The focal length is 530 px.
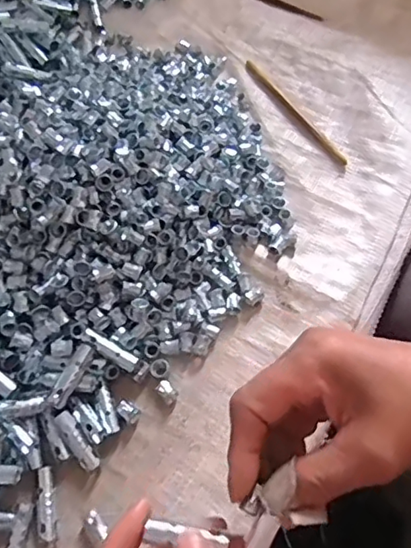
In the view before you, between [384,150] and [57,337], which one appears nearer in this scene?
[57,337]

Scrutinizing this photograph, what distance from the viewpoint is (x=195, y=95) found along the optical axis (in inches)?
17.40

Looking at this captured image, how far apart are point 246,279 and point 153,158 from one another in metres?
0.112

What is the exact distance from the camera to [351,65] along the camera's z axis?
18.53 inches

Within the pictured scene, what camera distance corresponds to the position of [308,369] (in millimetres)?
249

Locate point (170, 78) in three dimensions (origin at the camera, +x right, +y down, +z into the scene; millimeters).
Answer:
(-31, -174, 456)

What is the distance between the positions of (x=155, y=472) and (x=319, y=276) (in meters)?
0.169

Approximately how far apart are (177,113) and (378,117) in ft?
0.591

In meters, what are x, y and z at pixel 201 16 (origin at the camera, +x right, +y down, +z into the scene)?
(-0.004, -0.263, 0.513)

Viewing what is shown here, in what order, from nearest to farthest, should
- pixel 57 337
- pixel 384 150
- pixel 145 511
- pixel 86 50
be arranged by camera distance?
pixel 145 511 < pixel 57 337 < pixel 384 150 < pixel 86 50

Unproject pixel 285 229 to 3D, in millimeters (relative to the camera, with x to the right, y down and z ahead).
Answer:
(65, -36, 419)

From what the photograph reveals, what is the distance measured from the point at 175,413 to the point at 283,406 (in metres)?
0.132

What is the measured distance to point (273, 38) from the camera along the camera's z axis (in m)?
0.493

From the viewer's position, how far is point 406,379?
24.7 centimetres

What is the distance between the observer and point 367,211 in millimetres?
415

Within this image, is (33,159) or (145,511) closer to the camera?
(145,511)

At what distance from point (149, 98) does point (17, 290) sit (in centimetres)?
17.9

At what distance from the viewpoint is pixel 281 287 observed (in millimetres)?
393

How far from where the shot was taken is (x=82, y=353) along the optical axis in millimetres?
360

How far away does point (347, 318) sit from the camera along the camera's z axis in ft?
1.240

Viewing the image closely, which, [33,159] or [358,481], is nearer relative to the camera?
[358,481]

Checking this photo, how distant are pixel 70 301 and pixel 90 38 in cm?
27.6

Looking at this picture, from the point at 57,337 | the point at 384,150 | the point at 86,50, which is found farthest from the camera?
the point at 86,50
